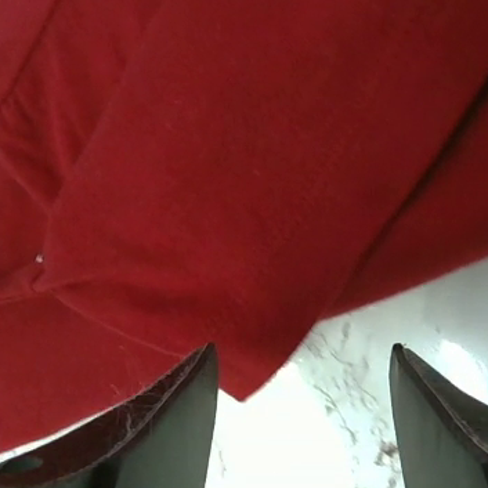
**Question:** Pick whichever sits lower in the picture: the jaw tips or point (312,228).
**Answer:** the jaw tips

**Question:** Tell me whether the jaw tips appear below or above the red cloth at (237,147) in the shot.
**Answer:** below

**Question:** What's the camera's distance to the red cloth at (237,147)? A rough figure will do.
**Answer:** approximately 7 inches

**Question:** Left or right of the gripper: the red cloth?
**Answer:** left

